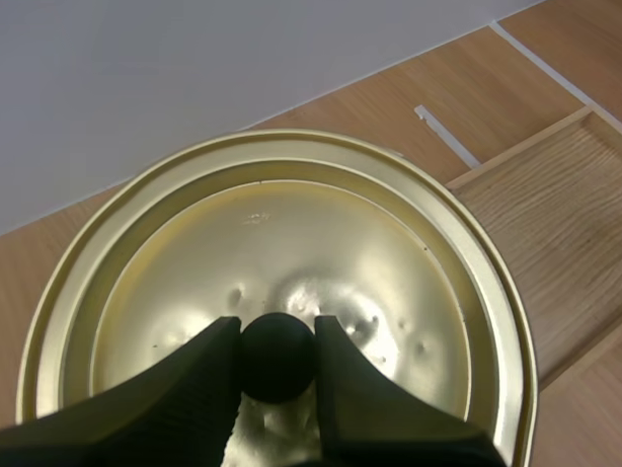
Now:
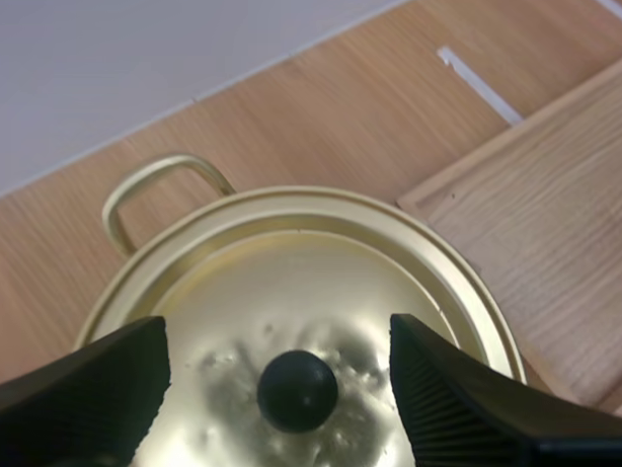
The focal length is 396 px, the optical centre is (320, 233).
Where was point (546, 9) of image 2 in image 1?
[504, 78]
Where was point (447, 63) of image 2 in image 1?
[421, 118]
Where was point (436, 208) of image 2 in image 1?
hidden
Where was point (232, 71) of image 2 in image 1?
[248, 119]
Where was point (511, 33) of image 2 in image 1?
[474, 96]
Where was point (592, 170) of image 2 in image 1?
[534, 206]
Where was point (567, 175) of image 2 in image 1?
[514, 210]
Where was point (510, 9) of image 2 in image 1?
[474, 77]
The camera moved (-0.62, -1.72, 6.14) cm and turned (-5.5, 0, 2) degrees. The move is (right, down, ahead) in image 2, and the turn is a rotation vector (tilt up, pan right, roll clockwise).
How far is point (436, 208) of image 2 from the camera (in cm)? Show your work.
In image 1: hidden, so can't triangulate
Depth ≈ 24.9 cm
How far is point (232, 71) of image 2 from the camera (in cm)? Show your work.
In image 1: (248, 119)
Lens distortion: small
Corrected for the turn = (248, 119) rotated by (5.5, 0, -2) degrees = (241, 79)
Shift in x = 241 - 232 = 9 px, too small to triangulate
Depth ≈ 28.7 cm
